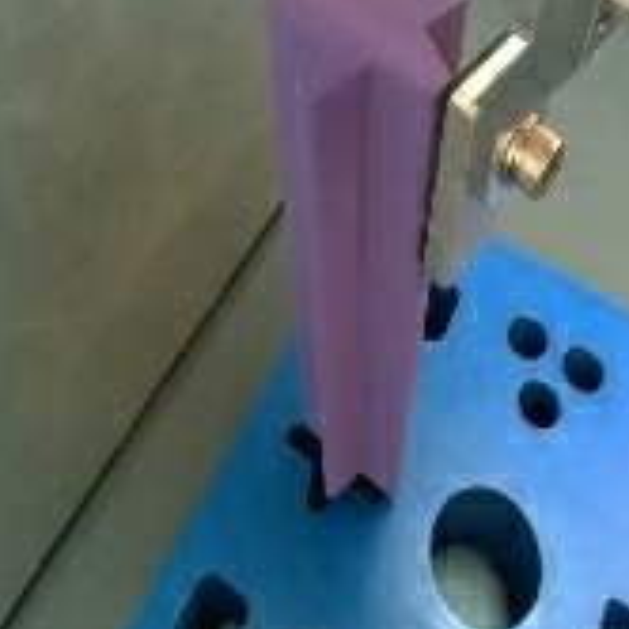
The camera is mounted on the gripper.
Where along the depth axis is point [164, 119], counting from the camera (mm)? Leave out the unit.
316
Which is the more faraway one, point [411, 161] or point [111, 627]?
point [111, 627]
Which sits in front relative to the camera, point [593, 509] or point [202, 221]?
point [593, 509]
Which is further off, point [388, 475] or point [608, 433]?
point [608, 433]
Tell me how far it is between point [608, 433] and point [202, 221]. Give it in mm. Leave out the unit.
225
